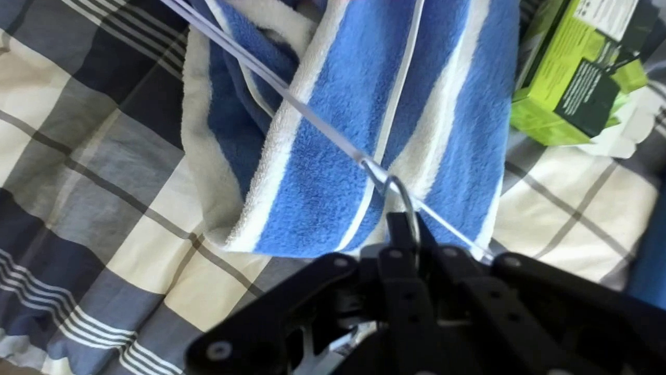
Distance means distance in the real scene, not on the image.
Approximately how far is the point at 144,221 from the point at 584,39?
1.517 ft

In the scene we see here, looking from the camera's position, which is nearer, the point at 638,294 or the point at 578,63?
the point at 578,63

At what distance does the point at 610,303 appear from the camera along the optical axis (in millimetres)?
100

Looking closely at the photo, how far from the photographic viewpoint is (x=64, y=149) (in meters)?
0.41

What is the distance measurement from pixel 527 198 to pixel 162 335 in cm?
43.8

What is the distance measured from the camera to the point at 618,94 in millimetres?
347

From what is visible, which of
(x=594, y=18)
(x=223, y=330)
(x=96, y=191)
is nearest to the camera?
(x=223, y=330)

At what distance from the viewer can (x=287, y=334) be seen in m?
0.09

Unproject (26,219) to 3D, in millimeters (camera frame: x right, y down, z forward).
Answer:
(-336, 32, 415)

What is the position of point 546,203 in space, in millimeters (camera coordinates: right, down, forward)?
(225, 14, 408)

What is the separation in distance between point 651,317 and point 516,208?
1.099 ft

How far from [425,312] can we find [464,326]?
0.01 meters

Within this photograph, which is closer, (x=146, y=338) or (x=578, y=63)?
(x=578, y=63)

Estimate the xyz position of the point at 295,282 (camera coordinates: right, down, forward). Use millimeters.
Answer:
(-12, 27, 110)

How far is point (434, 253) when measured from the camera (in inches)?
5.06

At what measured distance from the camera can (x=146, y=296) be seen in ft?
1.43

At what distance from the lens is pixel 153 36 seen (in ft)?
1.25

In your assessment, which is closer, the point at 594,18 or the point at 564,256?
the point at 594,18

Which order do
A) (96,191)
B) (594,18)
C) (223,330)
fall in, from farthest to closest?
(96,191) > (594,18) > (223,330)

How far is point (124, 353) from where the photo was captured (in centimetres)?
45.5

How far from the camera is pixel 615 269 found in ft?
1.41

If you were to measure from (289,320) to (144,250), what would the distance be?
0.38 m

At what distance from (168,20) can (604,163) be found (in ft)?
1.54
